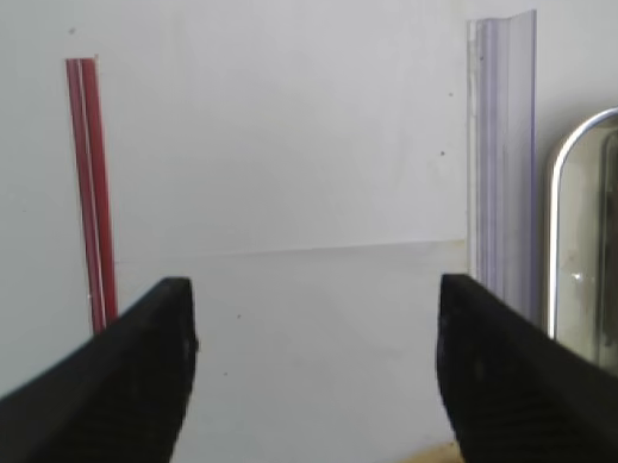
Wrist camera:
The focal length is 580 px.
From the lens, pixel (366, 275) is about 254 millimeters away.
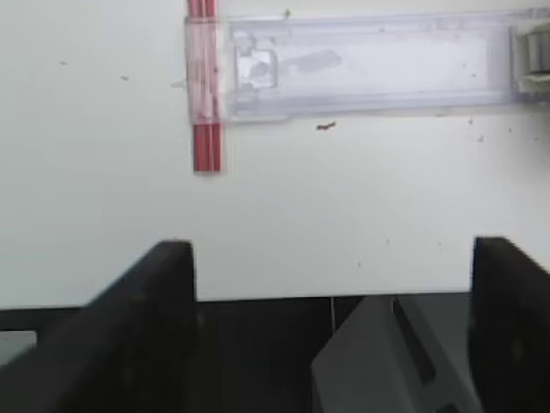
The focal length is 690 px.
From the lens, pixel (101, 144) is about 260 millimeters away.
